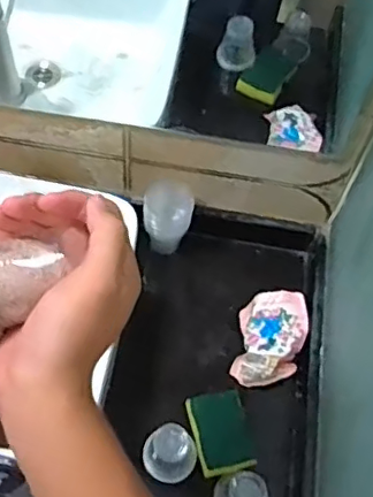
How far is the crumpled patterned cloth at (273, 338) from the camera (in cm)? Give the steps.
Endpoints: (268, 291), (268, 385)
True span ≈ 13.0 cm
Span in the image = 385 − 291 = 94 px
Focal length ≈ 640 px
Distance = focal length × true span ÷ span in the image = 640 × 13.0 ÷ 94 = 88.5 cm
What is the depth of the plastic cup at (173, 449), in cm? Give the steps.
Endpoints: (169, 422), (169, 484)
True span ≈ 7.7 cm
Span in the image = 484 − 422 = 62 px
Distance = focal length × true span ÷ span in the image = 640 × 7.7 ÷ 62 = 79.5 cm
